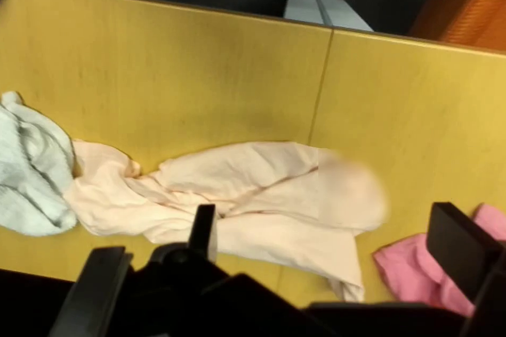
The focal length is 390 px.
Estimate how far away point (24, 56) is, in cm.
47.2
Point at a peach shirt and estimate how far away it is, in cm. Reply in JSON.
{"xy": [260, 182], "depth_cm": 50.1}
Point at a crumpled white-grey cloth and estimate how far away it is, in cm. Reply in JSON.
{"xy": [1, 166], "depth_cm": 49.1}
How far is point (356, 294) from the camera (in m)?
0.530
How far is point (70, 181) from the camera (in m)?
0.535
